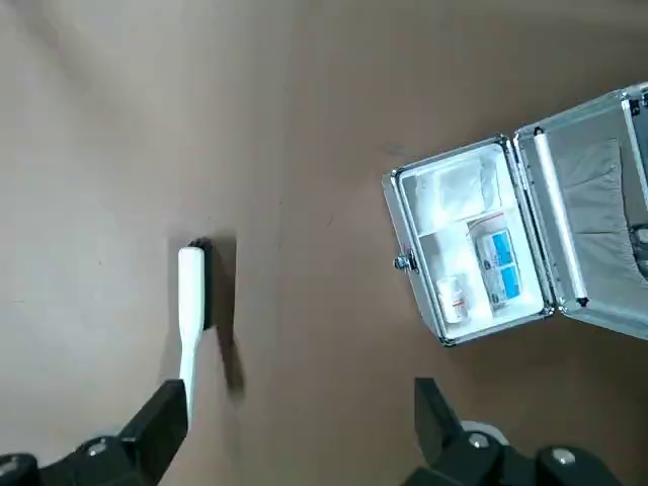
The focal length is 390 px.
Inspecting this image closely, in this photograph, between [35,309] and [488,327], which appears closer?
[488,327]

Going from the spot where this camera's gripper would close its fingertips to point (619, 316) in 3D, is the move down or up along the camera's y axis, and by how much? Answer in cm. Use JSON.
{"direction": "down", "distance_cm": 2.9}

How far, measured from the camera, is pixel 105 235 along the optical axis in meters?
0.634

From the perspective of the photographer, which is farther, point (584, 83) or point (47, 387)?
point (47, 387)

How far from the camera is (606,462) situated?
0.662 m

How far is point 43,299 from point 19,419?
0.215 m

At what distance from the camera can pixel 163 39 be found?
60.6cm

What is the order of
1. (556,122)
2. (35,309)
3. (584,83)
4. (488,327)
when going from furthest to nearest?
(35,309) > (584,83) > (488,327) > (556,122)

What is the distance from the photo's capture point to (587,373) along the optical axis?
0.648 meters

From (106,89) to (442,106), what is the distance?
1.736 feet

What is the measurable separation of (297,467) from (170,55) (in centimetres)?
70.7

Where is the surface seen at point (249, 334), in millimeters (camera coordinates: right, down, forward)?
(-125, 149, 647)

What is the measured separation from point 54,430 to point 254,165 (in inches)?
22.34

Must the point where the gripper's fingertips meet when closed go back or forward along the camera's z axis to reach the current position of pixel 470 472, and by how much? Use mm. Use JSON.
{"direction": "back", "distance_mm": 71}

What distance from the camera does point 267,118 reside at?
0.615 m

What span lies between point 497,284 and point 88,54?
0.709 metres

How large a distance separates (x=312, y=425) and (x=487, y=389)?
11.83 inches

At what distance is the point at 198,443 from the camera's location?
665 mm

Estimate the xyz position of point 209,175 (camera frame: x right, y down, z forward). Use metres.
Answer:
(-0.185, -0.110, 0.624)

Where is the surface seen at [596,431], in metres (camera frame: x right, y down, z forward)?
(0.459, 0.316, 0.658)

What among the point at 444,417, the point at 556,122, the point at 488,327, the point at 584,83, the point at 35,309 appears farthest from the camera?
the point at 35,309

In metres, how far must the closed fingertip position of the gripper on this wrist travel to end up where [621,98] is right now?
0.388

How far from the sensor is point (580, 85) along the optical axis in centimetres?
60.6

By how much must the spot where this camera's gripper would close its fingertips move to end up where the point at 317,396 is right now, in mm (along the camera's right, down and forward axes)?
(-5, 200, 500)

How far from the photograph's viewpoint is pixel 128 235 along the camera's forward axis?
63.4 cm

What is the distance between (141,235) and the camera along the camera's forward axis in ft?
2.079
